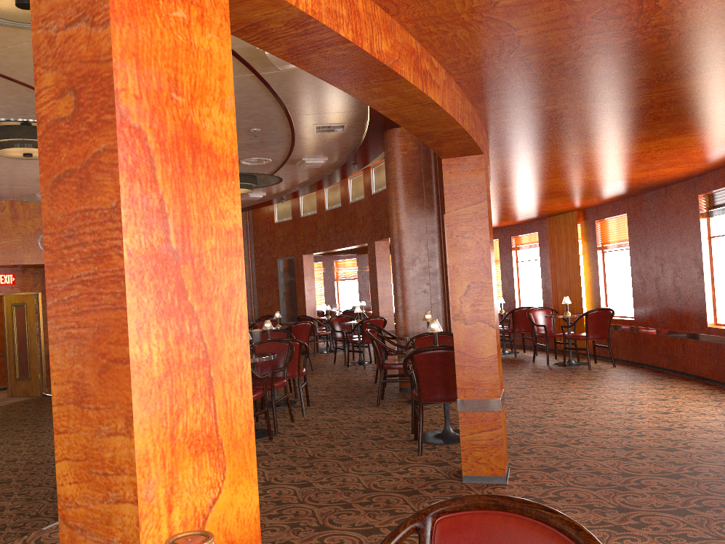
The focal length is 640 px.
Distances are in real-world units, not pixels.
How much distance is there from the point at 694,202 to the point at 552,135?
11.5ft

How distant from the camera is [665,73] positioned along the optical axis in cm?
326

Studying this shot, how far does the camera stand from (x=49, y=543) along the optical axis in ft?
11.3

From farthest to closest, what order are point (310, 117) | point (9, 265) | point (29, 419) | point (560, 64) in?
point (9, 265), point (29, 419), point (310, 117), point (560, 64)

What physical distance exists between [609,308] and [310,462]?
5.34m

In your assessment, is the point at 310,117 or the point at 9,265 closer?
the point at 310,117

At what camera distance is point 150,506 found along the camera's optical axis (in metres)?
1.25

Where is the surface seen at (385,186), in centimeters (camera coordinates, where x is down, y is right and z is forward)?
(-138, 38, 1043)

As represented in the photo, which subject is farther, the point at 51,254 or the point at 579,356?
the point at 579,356

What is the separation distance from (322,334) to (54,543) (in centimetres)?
949

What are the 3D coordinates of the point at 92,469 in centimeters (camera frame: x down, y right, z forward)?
(40, -55, 130)

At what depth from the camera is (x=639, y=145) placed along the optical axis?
5.07 m

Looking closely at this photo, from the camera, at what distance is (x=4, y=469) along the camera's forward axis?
678cm

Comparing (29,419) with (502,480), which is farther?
(29,419)

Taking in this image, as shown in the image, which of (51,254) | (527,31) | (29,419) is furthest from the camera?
(29,419)

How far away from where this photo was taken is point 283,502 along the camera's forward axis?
3885 mm

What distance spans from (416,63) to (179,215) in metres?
1.55

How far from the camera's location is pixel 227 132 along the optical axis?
1511mm

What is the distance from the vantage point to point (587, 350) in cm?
857

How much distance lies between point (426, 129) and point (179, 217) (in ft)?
7.01

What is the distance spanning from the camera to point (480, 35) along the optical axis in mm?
2605

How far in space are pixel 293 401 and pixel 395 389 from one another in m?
1.30

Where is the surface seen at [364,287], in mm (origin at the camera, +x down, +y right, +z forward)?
(356, 49, 14660)
